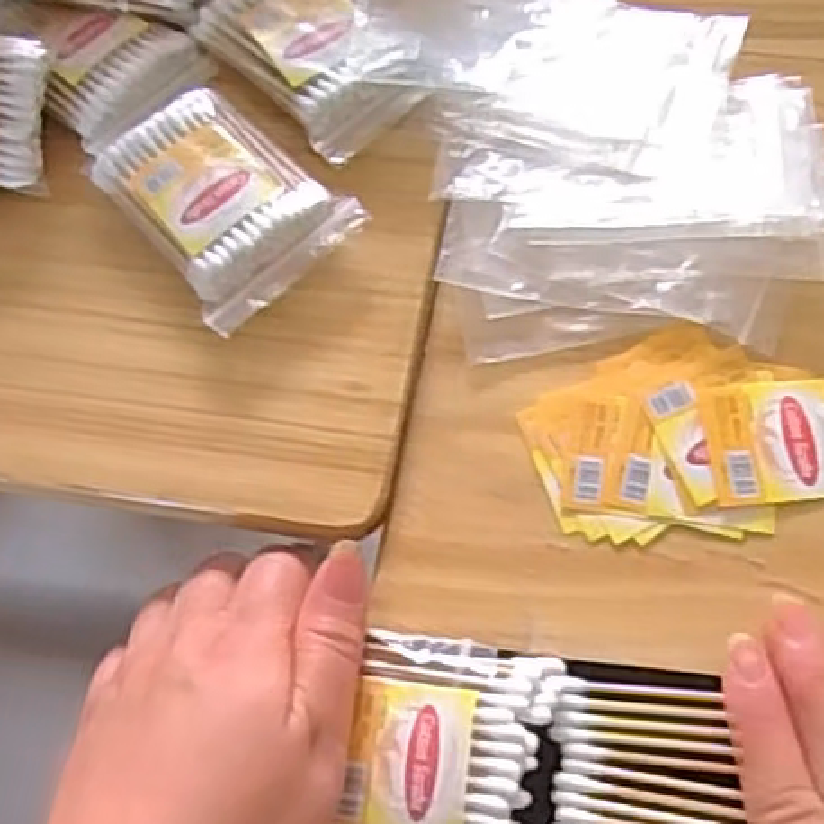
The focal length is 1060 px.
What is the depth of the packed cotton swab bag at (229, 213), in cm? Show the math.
Edge pixels: (158, 110), (296, 283)
Physical span ≈ 7.8 cm
Span in the image = √((296 − 158)² + (283 − 110)²) = 221 px
Depth = focal length × physical span / span in the image = 1060 × 7.8 / 221 = 37.4 cm
